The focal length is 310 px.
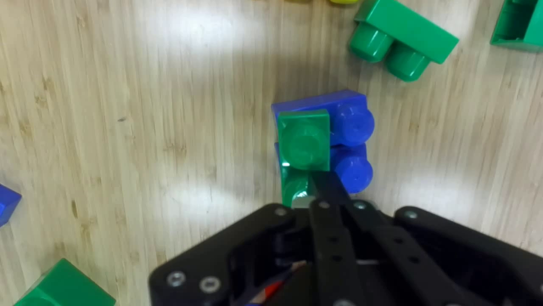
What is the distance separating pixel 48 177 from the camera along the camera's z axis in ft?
0.83

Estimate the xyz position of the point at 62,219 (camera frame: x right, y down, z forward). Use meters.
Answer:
(-0.177, 0.055, 0.265)

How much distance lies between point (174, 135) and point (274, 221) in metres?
0.16

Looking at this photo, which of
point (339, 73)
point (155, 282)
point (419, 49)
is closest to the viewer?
point (155, 282)

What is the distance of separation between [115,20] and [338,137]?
17.8cm

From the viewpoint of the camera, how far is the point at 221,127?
0.25m

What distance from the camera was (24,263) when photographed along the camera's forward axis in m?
0.28

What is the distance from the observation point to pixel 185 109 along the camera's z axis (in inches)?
9.59

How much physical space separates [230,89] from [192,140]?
0.05m

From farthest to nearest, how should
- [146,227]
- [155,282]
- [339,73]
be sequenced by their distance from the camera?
[146,227] > [339,73] > [155,282]

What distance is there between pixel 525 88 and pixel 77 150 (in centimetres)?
36.4

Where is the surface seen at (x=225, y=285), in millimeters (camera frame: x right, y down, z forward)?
(-13, 36, 85)

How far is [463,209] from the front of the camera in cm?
28.4

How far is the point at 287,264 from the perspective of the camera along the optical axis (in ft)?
0.40

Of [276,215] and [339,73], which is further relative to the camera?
[339,73]

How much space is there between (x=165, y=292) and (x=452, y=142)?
26.1 cm

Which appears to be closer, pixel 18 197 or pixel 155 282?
pixel 155 282

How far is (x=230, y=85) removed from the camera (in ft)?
0.79

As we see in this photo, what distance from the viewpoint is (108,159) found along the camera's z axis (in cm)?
25.2

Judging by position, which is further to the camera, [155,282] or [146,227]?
[146,227]

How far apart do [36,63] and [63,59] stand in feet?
0.06

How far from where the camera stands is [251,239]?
102mm

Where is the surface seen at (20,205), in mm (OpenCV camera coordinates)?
(-209, 43, 260)
